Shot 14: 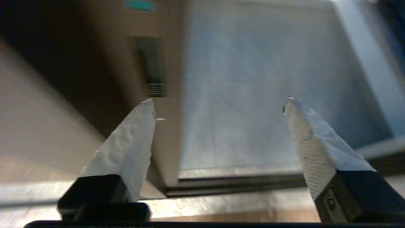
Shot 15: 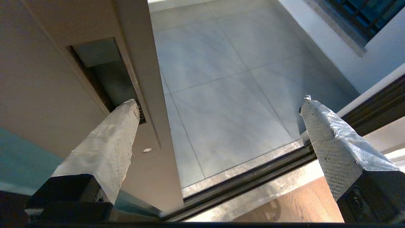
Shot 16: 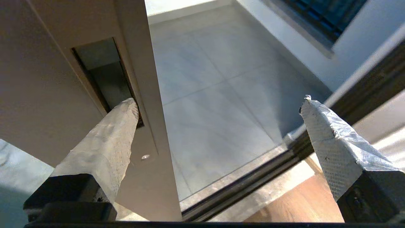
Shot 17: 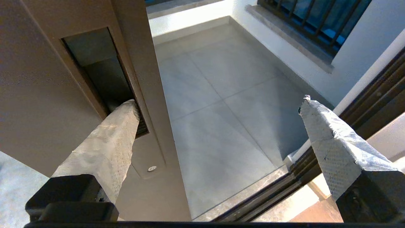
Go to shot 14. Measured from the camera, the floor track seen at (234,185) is 113 centimetres away.
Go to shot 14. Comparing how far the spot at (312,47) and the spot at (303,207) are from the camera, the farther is the spot at (312,47).
